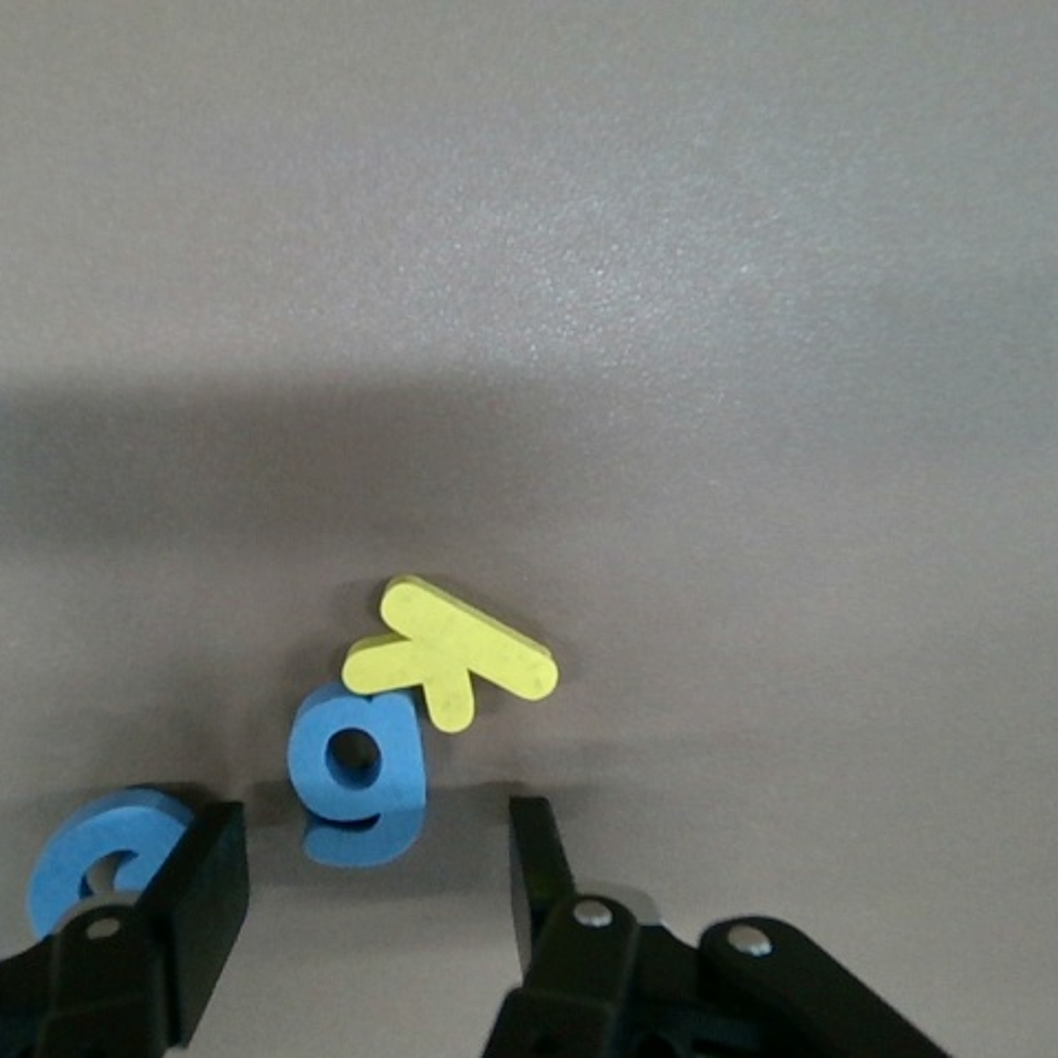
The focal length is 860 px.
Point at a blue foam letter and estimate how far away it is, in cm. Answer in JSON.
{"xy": [369, 814], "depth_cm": 14.9}
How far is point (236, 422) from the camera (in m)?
0.143
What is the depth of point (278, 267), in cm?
13.9
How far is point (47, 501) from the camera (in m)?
0.145
